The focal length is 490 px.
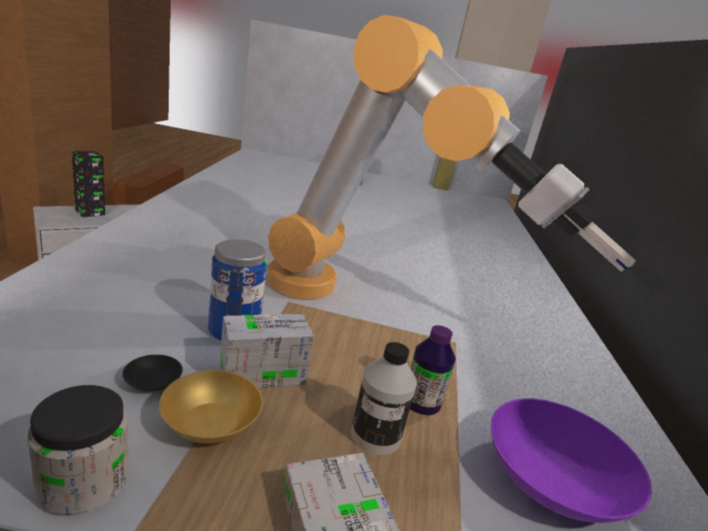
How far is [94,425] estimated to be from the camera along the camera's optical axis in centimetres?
46.2

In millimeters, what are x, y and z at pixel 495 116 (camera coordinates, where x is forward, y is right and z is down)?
(702, 203, -214)

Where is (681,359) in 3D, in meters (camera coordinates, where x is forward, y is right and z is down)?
(0.842, 0.564, 0.162)

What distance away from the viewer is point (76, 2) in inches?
75.87

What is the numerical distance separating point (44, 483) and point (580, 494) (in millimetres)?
603

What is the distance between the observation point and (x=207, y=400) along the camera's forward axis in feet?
2.128

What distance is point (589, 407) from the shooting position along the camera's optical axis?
797 millimetres

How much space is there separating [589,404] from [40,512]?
2.524 ft

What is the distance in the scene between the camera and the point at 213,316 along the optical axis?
0.771m

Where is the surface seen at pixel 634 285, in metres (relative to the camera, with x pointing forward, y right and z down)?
(1.031, 0.593, 0.042)

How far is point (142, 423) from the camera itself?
603mm

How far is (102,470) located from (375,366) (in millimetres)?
308

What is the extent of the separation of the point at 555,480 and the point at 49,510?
0.578 metres

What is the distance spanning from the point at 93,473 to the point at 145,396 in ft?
0.604

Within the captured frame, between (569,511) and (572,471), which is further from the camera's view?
(572,471)

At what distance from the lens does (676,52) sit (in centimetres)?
105.3

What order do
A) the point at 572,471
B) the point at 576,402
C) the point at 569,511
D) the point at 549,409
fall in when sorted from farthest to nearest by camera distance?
the point at 576,402
the point at 549,409
the point at 572,471
the point at 569,511

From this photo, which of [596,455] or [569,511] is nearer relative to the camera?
[569,511]

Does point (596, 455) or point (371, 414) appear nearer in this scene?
point (371, 414)

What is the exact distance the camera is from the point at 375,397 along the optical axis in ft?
1.940

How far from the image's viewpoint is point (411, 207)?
1679 millimetres

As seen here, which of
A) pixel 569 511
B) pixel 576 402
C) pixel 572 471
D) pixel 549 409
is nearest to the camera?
pixel 569 511

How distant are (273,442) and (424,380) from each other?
0.221 m
